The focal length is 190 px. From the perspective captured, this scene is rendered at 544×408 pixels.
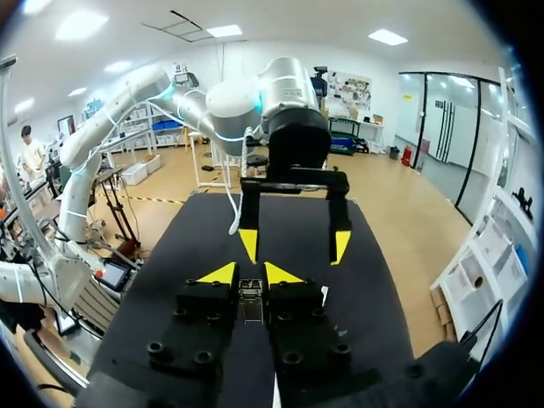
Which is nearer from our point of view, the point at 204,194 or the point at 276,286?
the point at 276,286

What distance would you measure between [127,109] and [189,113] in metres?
0.26

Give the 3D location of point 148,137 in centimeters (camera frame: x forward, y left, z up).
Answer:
(318.8, 266.1, 144.9)

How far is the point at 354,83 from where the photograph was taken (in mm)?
3138

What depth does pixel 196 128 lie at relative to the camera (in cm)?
41.1

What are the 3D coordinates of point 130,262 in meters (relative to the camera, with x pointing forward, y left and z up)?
(0.673, 0.680, -0.298)

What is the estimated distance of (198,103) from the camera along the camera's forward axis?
385 mm

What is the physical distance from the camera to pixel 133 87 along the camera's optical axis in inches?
14.49

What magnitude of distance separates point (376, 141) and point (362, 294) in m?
4.47

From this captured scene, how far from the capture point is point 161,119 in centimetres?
342.9

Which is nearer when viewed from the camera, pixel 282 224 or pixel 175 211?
pixel 282 224

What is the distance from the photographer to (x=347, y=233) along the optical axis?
19.6 centimetres

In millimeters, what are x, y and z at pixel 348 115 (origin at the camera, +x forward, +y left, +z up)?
(3530, -1747, 1938)

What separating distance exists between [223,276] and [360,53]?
4.71 m

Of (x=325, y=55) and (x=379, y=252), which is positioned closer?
(x=379, y=252)

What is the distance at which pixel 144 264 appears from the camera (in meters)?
0.40

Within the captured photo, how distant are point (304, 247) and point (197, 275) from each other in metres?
0.30

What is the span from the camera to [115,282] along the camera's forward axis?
677mm

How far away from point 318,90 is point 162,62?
370.3cm

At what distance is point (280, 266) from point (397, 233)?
1.71 m

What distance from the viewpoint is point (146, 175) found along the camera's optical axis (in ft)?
8.31

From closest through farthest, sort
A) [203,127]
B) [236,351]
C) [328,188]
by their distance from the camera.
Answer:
[328,188], [236,351], [203,127]

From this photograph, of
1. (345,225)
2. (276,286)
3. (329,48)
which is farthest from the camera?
(329,48)
